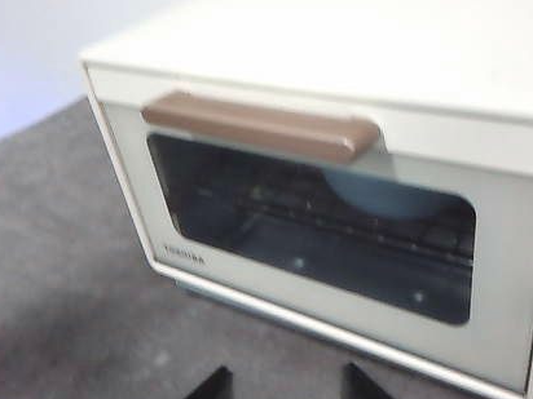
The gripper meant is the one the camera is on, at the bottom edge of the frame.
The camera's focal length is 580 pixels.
The handle near column 335, row 140 sideways from the fingers: how far? (Unit: cm) -> Right: 2.2 centimeters
Forward gap along the gripper's axis between gripper tips and the handle near column 335, row 140? (Unit: cm) -> About 15.9 centimeters
Which way, up or down in the wrist camera picture, should the jaws move so they point straight at the handle near column 335, row 140? -> Up
